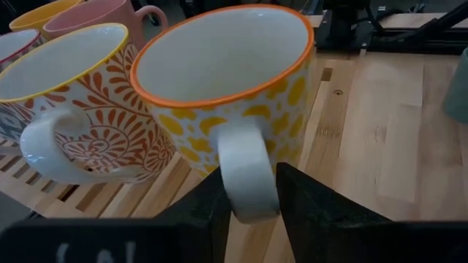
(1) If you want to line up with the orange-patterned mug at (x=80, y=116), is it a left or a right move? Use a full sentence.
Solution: The orange-patterned mug at (x=80, y=116) lies to the gripper's left.
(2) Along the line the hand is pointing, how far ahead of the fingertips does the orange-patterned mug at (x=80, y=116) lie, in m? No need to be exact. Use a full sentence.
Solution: Measured along the approach axis, the fingertips are short of the orange-patterned mug at (x=80, y=116) by 0.03 m.
